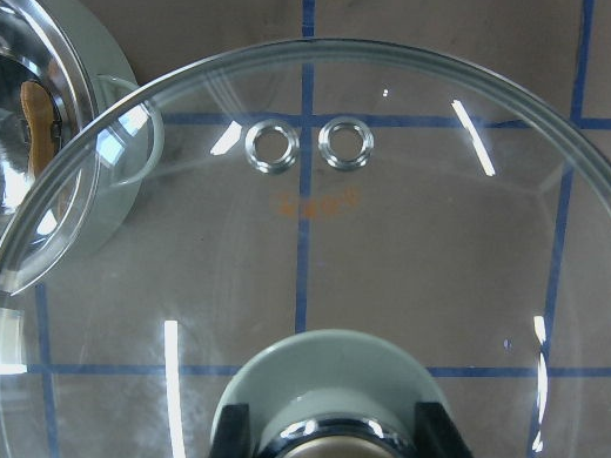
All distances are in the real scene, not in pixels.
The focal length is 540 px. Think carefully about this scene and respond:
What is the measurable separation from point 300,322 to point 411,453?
32.0 cm

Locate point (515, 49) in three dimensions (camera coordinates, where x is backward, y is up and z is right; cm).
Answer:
(-46.7, 15.3, 17.9)

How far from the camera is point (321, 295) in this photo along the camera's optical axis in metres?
0.48

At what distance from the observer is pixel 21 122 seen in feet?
1.40

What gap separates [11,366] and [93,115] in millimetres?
180

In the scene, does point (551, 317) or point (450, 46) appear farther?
point (551, 317)

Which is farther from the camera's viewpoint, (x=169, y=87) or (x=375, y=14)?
(x=375, y=14)

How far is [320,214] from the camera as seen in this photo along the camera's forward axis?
1.480 feet

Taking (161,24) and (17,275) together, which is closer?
(17,275)

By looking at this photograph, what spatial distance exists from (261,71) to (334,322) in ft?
1.03

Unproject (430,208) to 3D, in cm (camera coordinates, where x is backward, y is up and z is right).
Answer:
(-46.2, 1.7, 10.6)

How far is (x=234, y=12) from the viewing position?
1.484 feet

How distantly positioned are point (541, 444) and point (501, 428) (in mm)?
37

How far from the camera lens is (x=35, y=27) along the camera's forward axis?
32.9 centimetres

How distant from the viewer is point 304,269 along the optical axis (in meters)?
0.47

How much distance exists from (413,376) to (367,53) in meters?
0.11

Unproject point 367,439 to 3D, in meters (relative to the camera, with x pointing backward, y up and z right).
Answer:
(-0.128, -0.049, 0.014)

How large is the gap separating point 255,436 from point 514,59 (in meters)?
0.43

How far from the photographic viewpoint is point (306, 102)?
0.43 m

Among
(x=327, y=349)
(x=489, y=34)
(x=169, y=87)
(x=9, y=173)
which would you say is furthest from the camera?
(x=489, y=34)

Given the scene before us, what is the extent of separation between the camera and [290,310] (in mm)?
446

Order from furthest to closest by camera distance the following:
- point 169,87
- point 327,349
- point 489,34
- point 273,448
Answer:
point 489,34 > point 169,87 > point 327,349 > point 273,448

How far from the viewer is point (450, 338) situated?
20.29 inches
